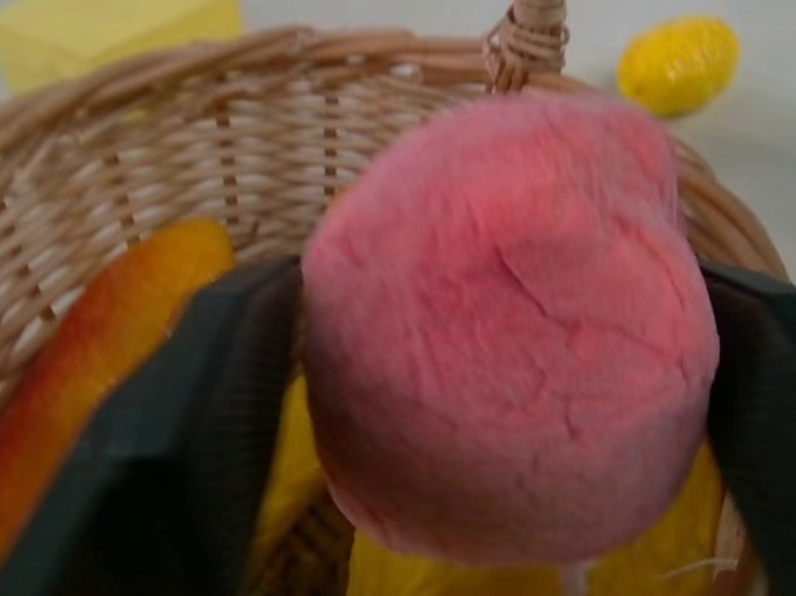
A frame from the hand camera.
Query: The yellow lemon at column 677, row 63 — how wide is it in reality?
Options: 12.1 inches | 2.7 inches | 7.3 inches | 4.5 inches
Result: 2.7 inches
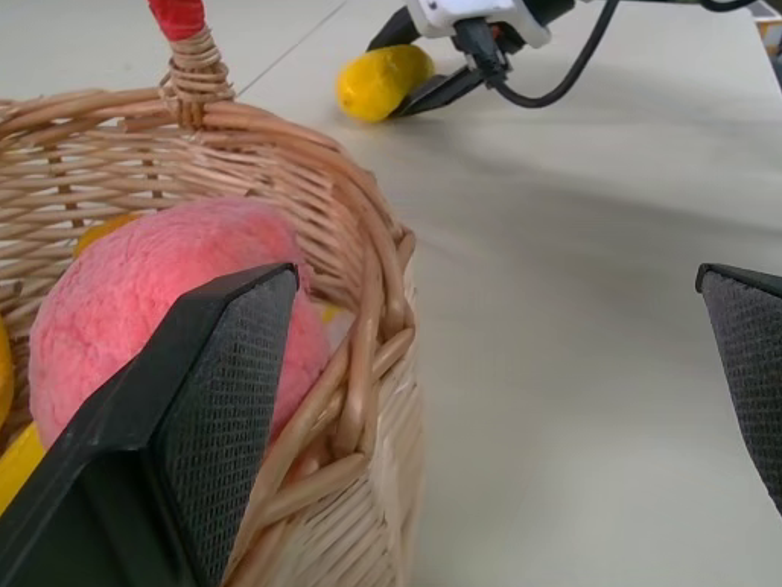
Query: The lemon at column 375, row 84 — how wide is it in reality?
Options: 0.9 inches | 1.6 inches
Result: 1.6 inches
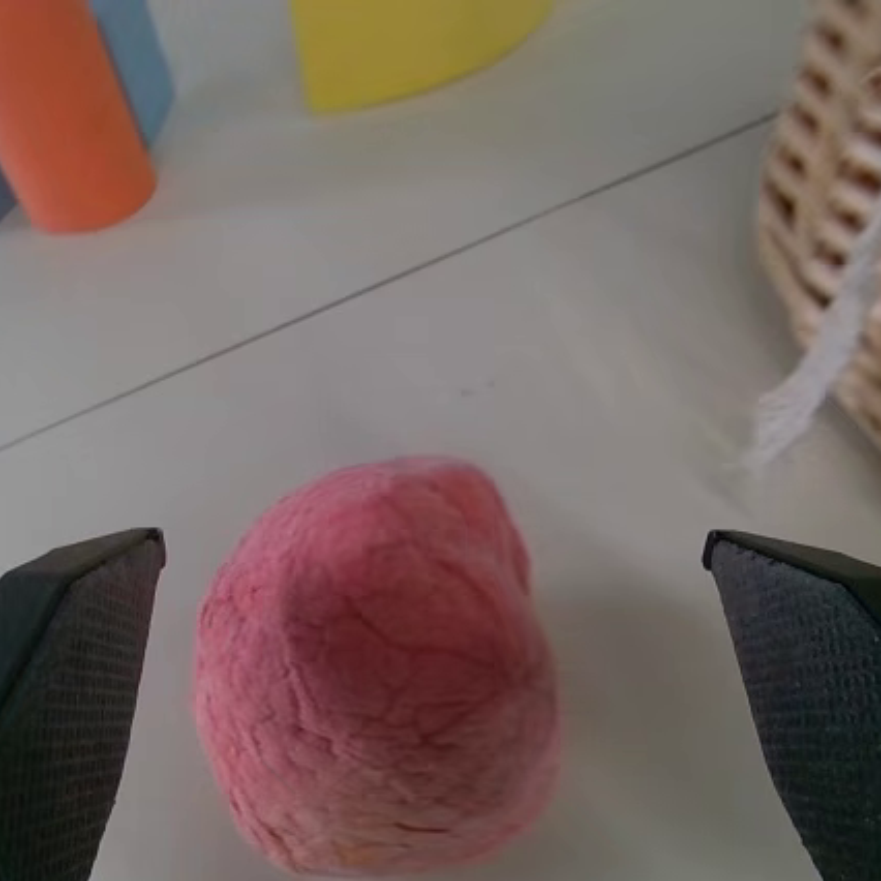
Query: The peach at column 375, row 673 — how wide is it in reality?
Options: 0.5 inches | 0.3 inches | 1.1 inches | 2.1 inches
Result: 2.1 inches
